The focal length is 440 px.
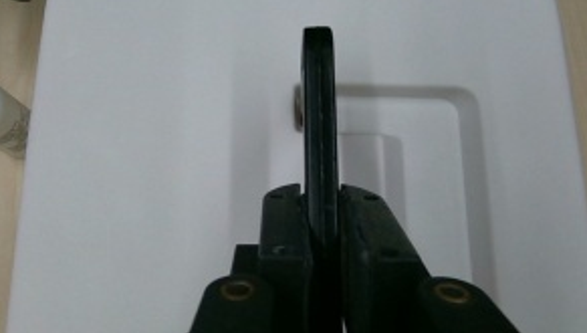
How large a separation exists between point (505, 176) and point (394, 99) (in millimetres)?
43

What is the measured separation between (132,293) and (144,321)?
0.011 metres

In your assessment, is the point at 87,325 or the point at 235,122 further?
the point at 235,122

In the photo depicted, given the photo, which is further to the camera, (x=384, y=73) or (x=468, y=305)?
(x=384, y=73)

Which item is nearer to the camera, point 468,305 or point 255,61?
point 468,305

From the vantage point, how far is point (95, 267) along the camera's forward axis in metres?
0.125

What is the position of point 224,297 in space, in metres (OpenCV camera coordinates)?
(-0.011, 0.020, 0.067)

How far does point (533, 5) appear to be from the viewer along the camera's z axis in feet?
0.525

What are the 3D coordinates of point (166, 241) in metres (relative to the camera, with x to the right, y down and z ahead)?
(-0.035, 0.021, 0.120)

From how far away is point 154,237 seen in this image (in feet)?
0.420

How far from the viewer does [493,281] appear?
135 mm

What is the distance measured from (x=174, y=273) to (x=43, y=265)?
45 mm

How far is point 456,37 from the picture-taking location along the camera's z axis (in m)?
0.155

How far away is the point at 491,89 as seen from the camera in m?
0.150

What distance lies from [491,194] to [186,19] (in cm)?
11.5

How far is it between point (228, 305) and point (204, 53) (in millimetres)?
95

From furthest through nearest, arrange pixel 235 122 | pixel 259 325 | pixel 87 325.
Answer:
pixel 235 122 > pixel 87 325 > pixel 259 325

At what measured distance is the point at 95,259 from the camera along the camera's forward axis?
0.412 ft

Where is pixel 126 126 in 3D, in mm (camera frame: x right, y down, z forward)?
(-53, -13, 137)

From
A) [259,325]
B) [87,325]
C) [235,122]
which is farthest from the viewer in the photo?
[235,122]

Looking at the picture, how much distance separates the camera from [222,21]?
142 millimetres

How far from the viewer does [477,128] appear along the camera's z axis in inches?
5.81

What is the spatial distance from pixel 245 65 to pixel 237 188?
0.041m
